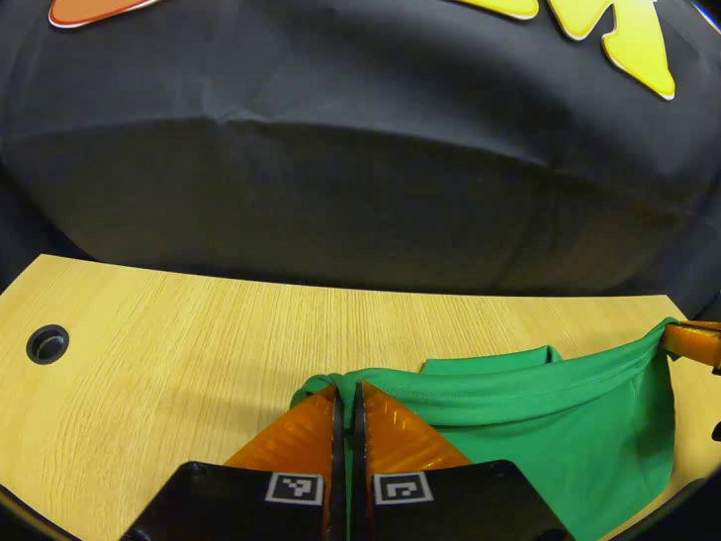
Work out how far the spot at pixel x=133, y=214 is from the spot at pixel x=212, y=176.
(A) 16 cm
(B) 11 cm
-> (B)
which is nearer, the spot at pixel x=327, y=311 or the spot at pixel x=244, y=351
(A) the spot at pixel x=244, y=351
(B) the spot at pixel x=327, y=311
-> (A)
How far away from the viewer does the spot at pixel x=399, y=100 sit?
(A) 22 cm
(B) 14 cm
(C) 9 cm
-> (A)
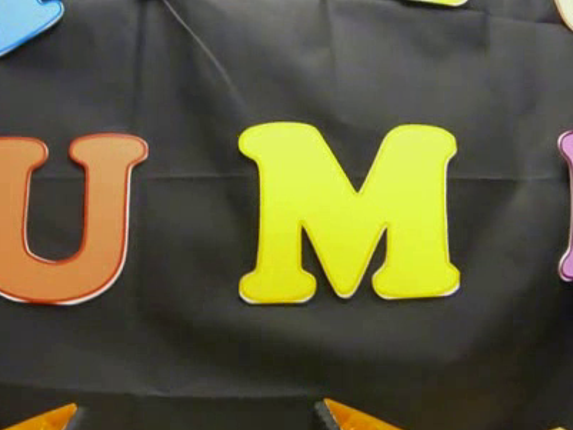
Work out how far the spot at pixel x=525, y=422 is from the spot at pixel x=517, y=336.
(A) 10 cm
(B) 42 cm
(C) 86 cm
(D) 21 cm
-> (D)
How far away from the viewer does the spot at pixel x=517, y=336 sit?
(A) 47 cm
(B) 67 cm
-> (B)
